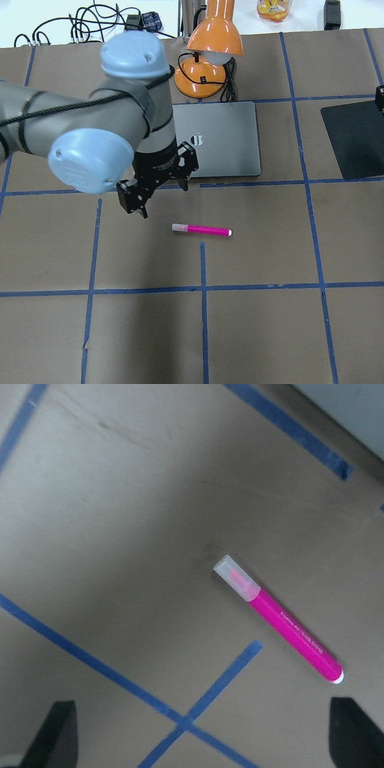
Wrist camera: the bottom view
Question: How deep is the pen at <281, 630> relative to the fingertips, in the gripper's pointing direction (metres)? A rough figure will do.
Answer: 0.16 m

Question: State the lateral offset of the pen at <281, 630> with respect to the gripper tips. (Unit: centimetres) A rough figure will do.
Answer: 7 cm to the right

